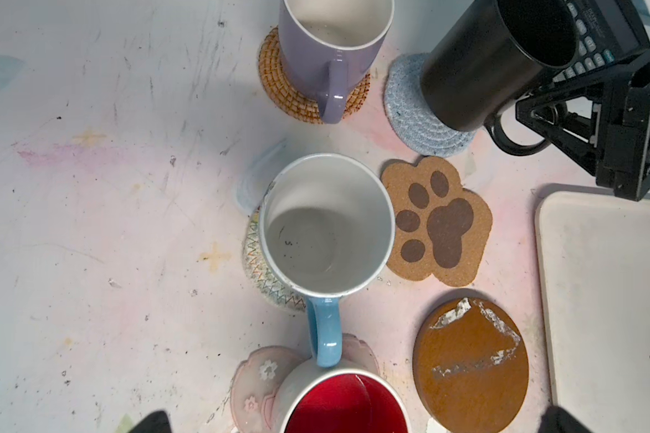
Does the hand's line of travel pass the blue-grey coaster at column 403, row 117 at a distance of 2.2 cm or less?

no

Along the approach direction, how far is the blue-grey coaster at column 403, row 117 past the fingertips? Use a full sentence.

The gripper's remaining advance to be level with the blue-grey coaster at column 403, row 117 is 31 cm.

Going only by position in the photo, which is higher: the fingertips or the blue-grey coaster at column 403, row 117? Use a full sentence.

The blue-grey coaster at column 403, row 117 is higher in the photo.

